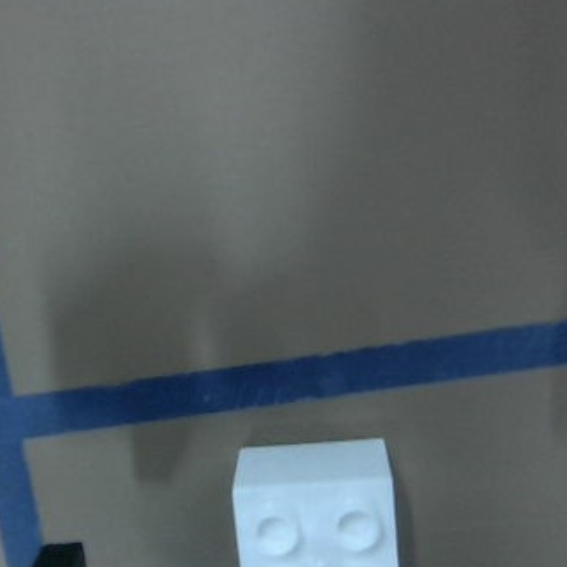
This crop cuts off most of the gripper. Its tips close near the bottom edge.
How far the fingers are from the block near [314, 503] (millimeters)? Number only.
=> 11
